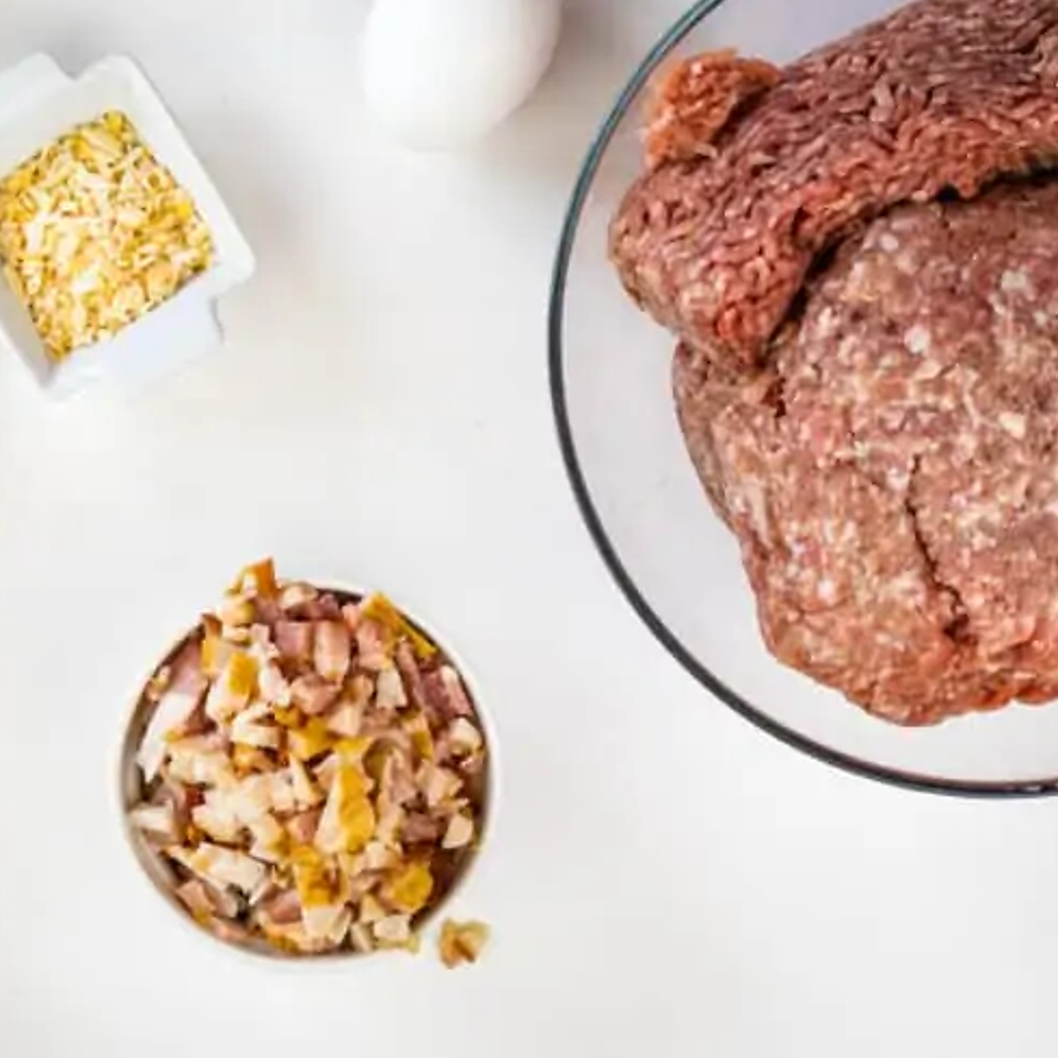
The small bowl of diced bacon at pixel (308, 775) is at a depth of 703 mm.
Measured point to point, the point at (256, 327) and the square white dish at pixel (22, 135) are 73 mm apart.
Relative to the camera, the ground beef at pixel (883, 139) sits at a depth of 623 mm.
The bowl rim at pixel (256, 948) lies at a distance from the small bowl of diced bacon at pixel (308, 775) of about 46 mm.
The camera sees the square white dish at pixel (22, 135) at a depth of 722 mm.
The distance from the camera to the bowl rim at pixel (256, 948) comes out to 716 mm.
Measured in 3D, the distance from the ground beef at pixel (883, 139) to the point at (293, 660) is 185 mm.
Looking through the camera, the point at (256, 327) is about 740 mm away.
